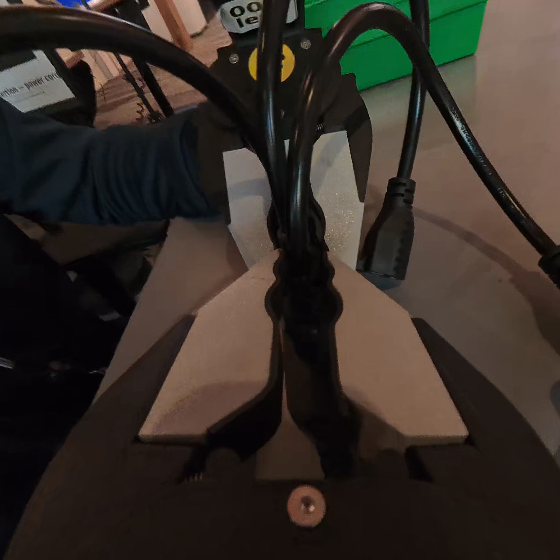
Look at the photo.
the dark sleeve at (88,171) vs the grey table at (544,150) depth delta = 5.1 inches
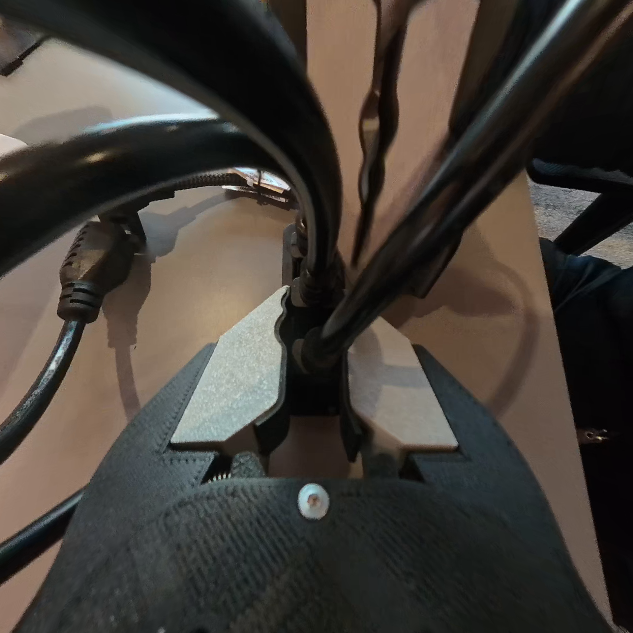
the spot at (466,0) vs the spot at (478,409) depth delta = 0.8 inches
